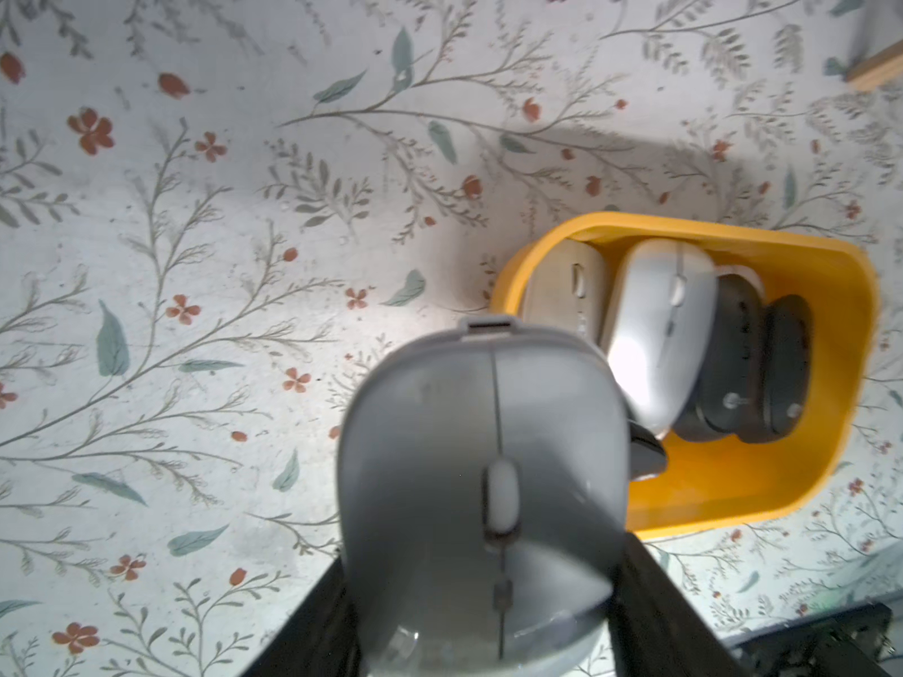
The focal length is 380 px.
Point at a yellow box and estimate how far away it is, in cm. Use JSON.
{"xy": [730, 483], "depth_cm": 25.7}
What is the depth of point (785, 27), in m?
0.245
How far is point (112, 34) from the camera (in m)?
0.162
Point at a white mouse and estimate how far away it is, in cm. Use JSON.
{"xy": [658, 322], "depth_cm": 18.9}
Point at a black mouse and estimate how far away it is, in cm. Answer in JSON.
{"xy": [710, 417], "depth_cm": 21.4}
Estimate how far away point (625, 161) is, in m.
0.235
